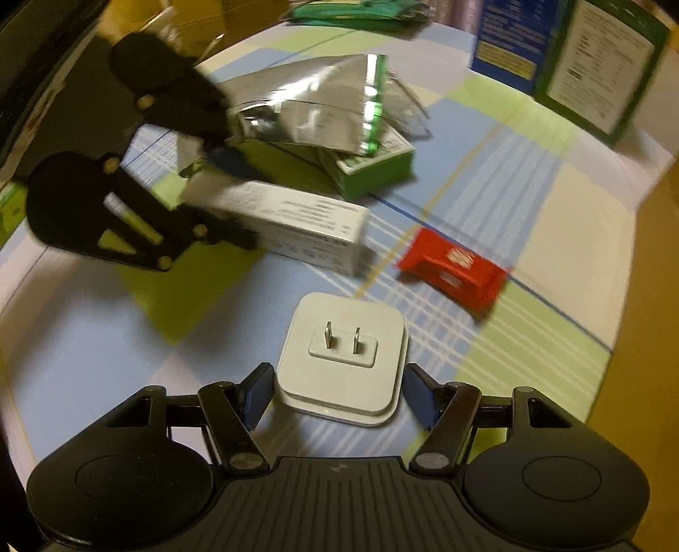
pixel 131,516 distance to camera - 3.6 cm.
the white square charger z-depth - 13.8 cm.
depth to pixel 314,339 - 14.1 cm.
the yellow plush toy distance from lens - Not in frame.
